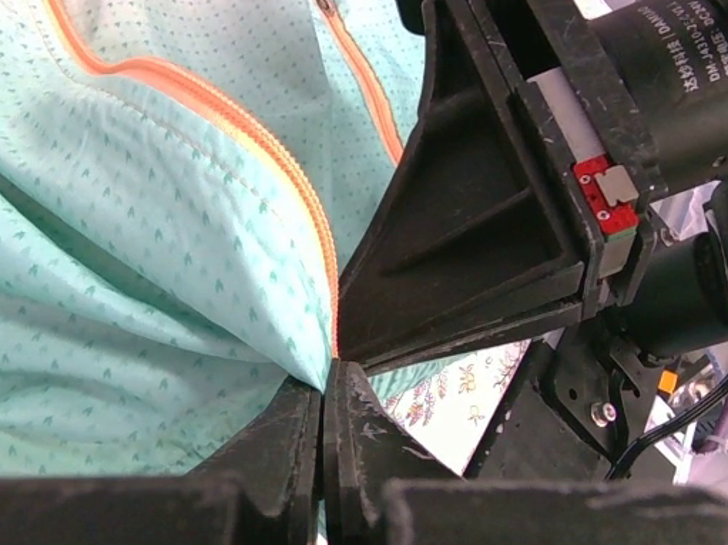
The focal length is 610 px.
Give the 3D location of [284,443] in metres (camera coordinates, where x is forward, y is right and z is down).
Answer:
(0.088, -0.012, 0.025)

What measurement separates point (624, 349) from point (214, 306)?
0.302 metres

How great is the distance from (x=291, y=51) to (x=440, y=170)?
16.5cm

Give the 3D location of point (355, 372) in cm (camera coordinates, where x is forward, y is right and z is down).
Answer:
(12.9, -0.2, 2.1)

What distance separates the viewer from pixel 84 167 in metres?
0.156

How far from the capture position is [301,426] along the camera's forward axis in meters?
0.096

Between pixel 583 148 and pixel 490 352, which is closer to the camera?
pixel 583 148

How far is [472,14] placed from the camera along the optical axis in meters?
0.183

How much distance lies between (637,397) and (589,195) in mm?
260

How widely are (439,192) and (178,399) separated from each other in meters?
0.098

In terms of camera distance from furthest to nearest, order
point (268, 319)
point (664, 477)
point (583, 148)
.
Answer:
point (664, 477) > point (583, 148) > point (268, 319)

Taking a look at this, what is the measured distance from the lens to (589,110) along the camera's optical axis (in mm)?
150

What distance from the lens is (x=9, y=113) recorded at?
0.614ft

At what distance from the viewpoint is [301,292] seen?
0.419 ft

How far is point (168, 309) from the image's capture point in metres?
0.159

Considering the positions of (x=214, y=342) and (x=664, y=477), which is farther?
(x=664, y=477)

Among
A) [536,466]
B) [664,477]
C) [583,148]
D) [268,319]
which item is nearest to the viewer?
[268,319]

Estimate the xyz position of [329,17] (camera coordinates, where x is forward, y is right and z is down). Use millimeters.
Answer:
(344, -19, -141)

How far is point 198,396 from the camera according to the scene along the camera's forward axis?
0.588 feet

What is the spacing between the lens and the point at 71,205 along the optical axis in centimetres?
15.5

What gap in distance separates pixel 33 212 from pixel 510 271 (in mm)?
133

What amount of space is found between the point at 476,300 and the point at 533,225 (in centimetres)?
2.5

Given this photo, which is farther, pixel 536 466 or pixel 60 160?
pixel 536 466
